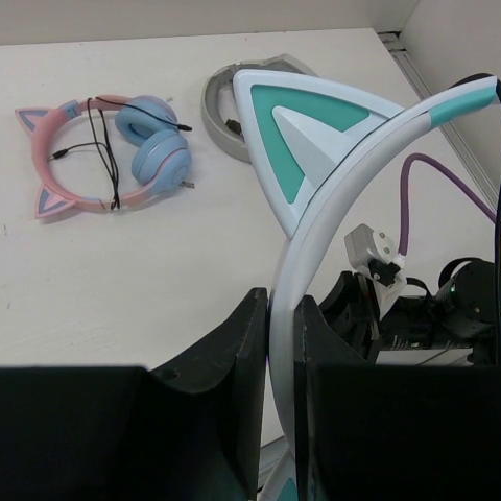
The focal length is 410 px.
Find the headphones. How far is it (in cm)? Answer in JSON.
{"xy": [146, 122], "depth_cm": 56.5}
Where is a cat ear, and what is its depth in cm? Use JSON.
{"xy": [51, 204], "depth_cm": 52.4}
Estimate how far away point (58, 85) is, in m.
0.63
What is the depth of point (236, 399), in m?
0.08
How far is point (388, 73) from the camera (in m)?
0.89
